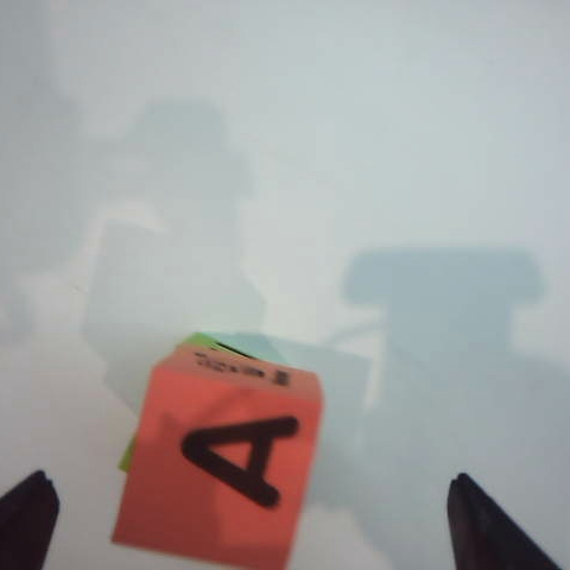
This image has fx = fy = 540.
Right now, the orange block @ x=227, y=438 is 5.3 centimetres from the gripper tips.
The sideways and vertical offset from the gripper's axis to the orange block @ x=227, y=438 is 1.3 centimetres to the left and 3.1 centimetres down.
